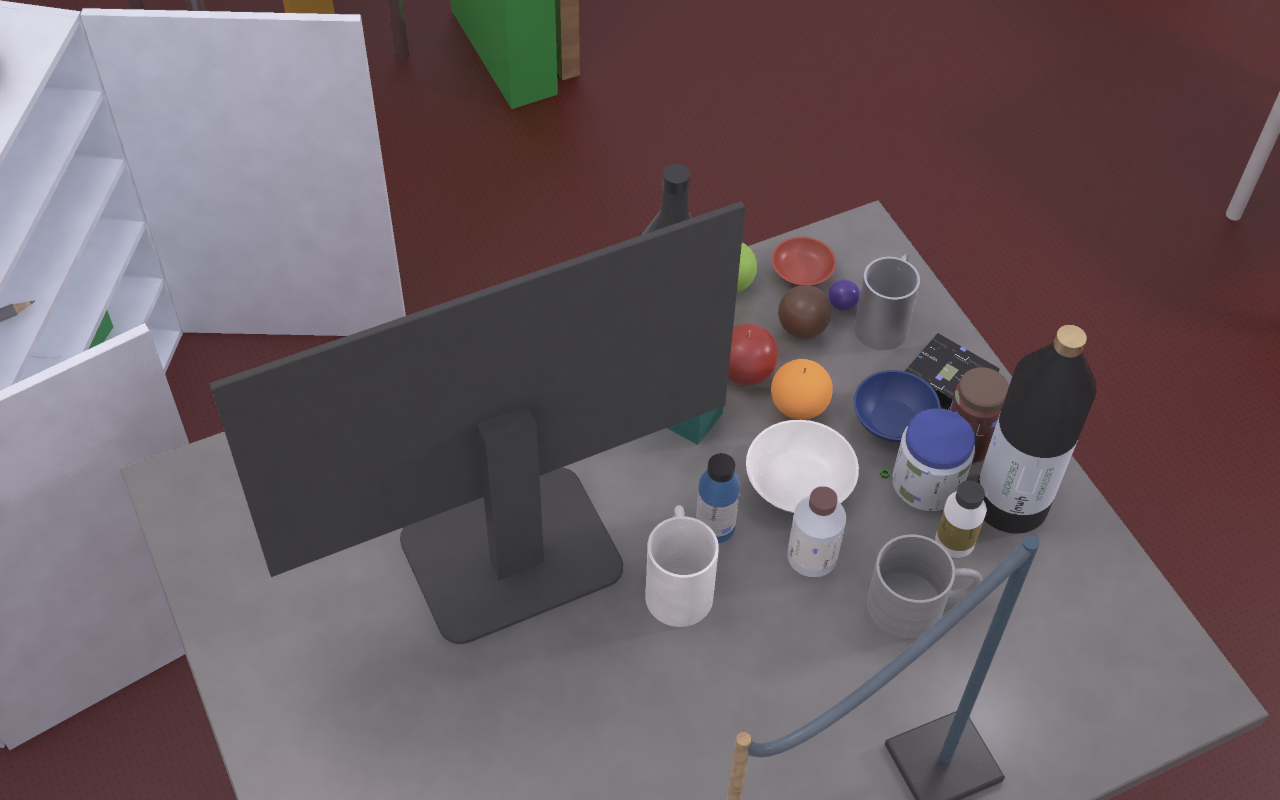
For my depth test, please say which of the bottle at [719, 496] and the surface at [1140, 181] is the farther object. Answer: The surface at [1140, 181].
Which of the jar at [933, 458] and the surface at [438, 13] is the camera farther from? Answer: The surface at [438, 13].
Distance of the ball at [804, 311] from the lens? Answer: 2.03 m.
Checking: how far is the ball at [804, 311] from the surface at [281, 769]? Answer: 0.82 m.
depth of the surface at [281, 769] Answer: 1.73 m.
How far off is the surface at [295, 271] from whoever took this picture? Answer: 2.73 m.
